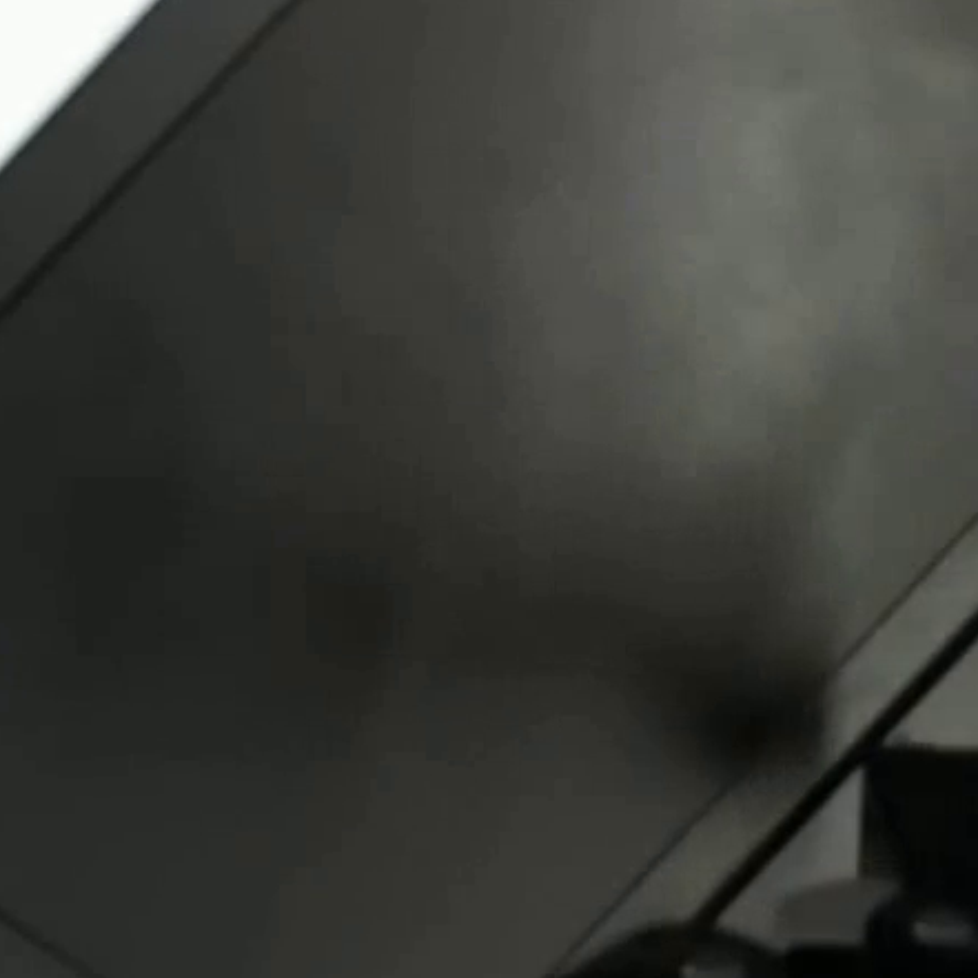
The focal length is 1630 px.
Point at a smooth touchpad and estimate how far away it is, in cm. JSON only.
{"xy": [699, 191], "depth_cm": 17.3}
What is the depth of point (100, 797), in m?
0.174
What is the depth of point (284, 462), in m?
0.169
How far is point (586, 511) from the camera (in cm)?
17.9
